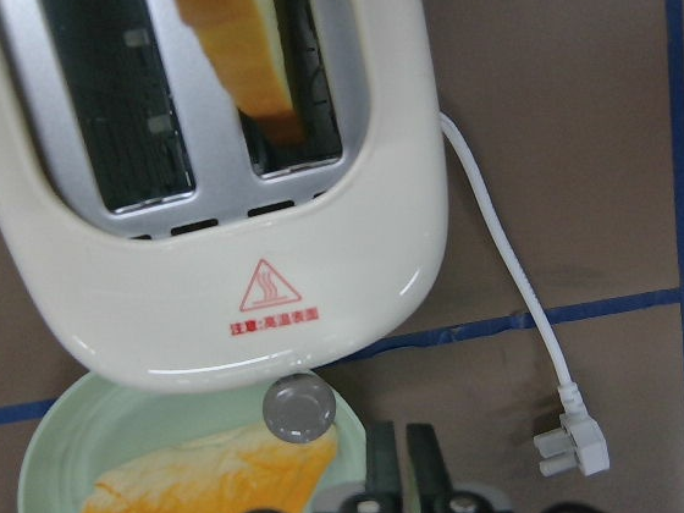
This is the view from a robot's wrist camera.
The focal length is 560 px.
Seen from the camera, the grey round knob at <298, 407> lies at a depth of nineteen centimetres.
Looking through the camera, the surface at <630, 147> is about thirty-two centimetres away.
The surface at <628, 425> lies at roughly thirty-five centimetres from the camera.
